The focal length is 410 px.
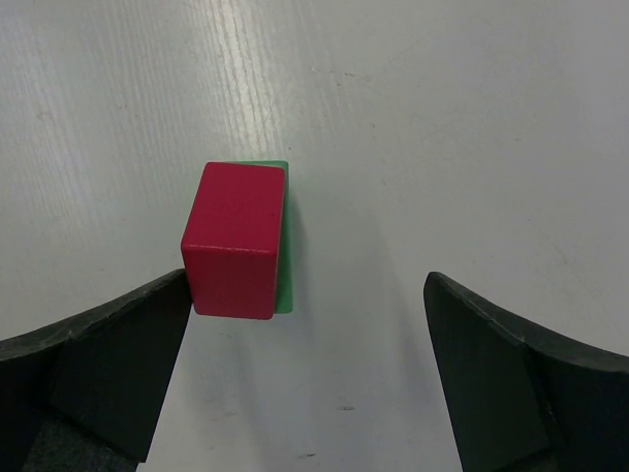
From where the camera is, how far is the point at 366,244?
232 mm

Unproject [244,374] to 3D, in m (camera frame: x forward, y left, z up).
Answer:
(0.233, 0.040, -0.079)

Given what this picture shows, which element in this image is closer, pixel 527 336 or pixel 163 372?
pixel 527 336

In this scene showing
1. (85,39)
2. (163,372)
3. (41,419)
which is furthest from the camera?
(85,39)

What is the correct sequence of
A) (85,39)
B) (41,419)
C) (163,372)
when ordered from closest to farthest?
(41,419), (163,372), (85,39)

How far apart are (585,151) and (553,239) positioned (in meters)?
0.056

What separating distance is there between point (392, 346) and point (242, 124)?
0.502ft

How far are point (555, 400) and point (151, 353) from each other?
3.96 inches

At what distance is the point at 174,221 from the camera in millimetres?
224

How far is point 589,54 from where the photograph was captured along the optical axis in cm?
23.1

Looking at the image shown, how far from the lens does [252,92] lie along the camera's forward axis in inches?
8.72

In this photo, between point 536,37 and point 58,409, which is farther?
point 536,37

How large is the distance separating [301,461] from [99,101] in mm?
232

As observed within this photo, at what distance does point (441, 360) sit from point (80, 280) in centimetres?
19.5

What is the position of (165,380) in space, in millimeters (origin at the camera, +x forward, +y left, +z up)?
(128, 47, -45)

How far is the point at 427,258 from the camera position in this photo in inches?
9.24

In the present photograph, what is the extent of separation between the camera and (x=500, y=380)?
0.280 feet

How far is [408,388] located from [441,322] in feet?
0.428

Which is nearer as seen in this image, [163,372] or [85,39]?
[163,372]

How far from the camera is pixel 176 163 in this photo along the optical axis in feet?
0.728

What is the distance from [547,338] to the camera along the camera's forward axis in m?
0.084

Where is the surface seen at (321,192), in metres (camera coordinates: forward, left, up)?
(0.228, -0.004, 0.024)

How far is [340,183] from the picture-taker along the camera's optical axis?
228mm
